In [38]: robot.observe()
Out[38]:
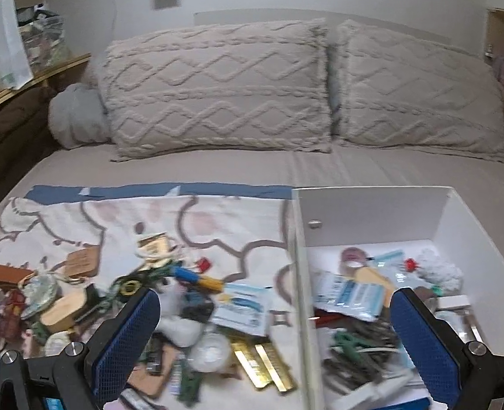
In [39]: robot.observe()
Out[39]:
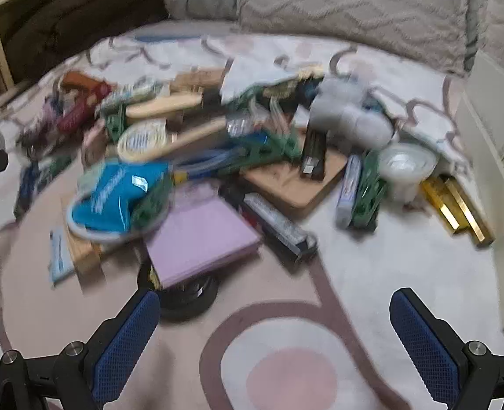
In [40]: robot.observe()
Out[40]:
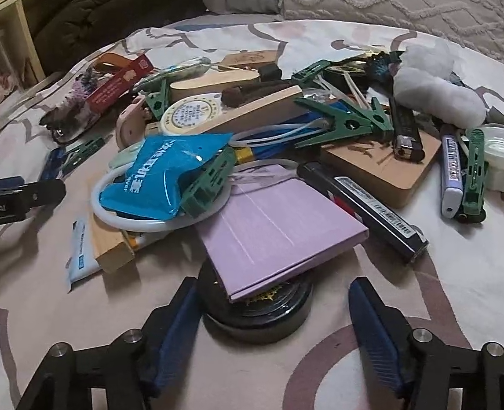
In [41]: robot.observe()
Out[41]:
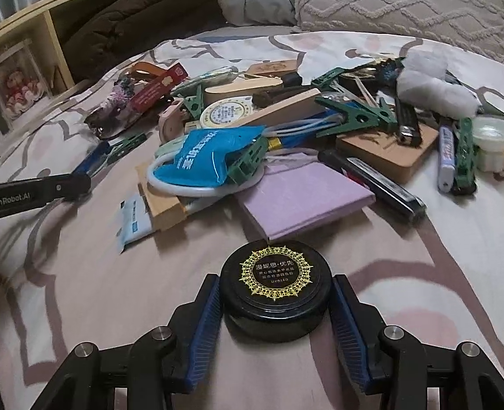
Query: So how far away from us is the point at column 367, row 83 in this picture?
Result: 24.9 cm
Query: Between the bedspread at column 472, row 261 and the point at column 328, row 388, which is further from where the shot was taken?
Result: the bedspread at column 472, row 261
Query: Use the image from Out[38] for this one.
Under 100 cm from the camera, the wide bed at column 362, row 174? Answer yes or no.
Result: yes
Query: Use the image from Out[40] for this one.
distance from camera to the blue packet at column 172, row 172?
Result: 12.8 cm
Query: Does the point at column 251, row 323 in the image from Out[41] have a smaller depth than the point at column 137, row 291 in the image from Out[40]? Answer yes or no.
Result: yes
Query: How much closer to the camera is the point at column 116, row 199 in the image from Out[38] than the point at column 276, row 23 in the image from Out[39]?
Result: 10.7 cm
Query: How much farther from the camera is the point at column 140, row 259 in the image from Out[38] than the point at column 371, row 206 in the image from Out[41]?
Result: 23.7 cm
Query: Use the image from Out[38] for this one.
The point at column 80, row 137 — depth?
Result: 80.6 cm
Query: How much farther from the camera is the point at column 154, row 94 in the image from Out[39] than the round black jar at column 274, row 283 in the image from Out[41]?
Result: 18.5 cm
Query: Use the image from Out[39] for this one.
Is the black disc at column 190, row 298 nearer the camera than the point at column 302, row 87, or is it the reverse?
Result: the black disc at column 190, row 298
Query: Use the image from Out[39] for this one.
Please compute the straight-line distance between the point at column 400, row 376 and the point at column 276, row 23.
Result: 77.6 cm
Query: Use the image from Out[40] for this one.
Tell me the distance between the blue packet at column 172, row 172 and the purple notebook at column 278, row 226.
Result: 5.7 cm
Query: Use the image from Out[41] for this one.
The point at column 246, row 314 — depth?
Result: 9.8 cm
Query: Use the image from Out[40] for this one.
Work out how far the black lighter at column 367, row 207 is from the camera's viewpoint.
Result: 12.3 cm
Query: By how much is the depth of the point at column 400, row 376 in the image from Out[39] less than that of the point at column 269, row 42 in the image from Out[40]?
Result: 26.6 cm
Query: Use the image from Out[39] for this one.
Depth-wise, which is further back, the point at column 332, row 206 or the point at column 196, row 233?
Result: the point at column 332, row 206
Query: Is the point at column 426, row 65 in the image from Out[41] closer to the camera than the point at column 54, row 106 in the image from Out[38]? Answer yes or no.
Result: yes
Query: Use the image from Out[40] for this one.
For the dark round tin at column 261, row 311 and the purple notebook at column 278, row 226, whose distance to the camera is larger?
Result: the purple notebook
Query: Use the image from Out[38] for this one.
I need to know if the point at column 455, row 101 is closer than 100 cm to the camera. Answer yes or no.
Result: yes
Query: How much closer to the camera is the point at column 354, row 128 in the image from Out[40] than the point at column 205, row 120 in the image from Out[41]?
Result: 7.9 cm
